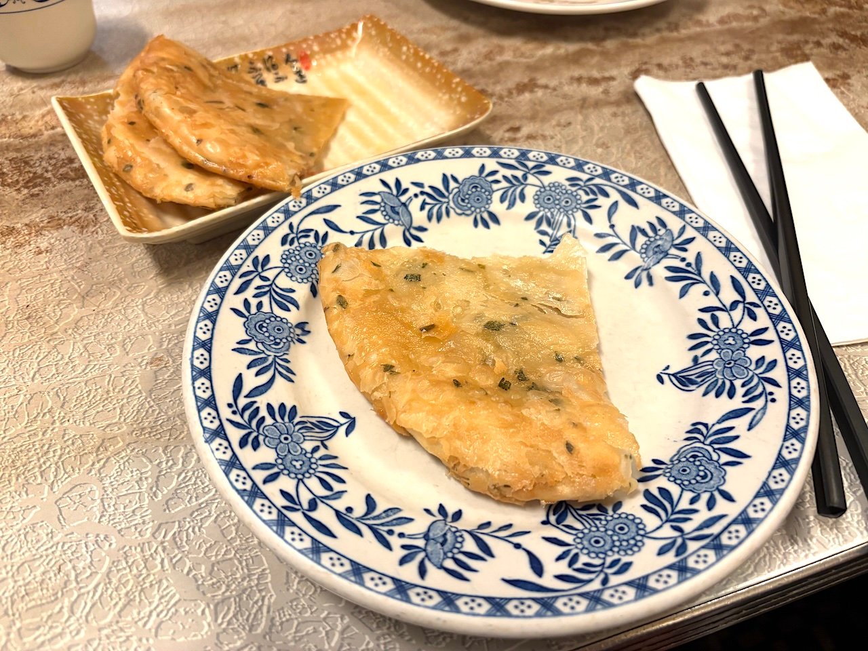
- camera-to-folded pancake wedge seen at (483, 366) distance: 0.380 meters.
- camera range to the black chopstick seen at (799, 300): 0.430 meters.
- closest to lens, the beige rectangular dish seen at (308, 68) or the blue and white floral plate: The blue and white floral plate.
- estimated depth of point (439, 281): 0.417 meters.
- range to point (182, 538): 0.368 meters.
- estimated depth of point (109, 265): 0.469 meters.
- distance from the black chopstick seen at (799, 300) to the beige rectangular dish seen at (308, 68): 0.304 meters.
